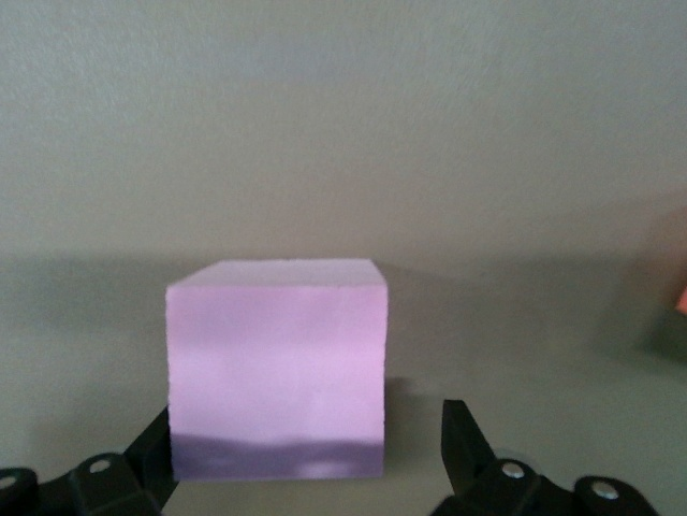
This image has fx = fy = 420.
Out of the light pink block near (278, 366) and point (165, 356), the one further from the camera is point (165, 356).
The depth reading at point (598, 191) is 0.166 m.
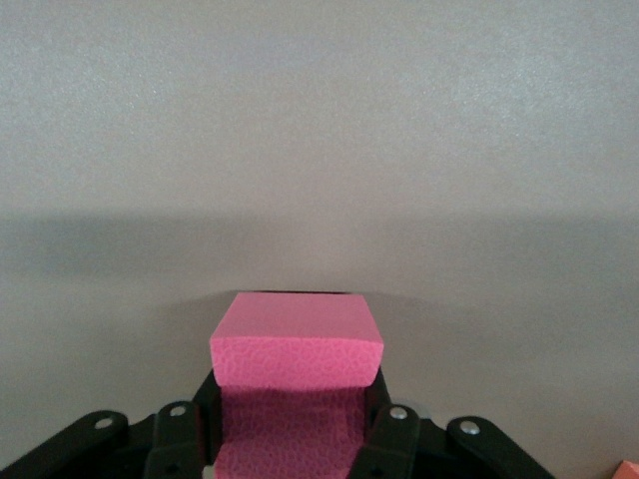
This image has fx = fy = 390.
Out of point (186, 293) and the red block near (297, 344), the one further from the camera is point (186, 293).
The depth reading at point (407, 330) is 0.198 m.
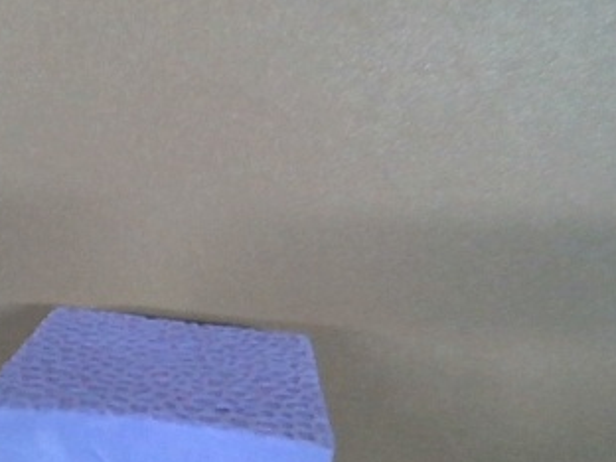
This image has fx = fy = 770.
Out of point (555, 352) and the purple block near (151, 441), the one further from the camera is point (555, 352).
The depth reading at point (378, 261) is 0.203 m.
